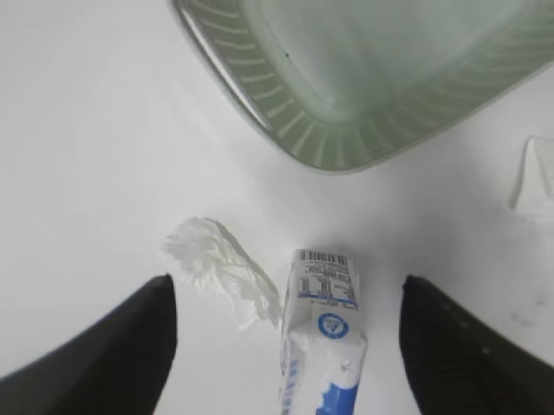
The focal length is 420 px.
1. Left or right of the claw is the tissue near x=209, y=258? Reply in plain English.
I'd say left.
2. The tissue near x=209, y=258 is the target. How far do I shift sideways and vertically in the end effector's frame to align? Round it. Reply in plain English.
You'd move 5 centimetres left and 6 centimetres down.
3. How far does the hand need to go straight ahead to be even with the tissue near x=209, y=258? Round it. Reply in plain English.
14 centimetres.
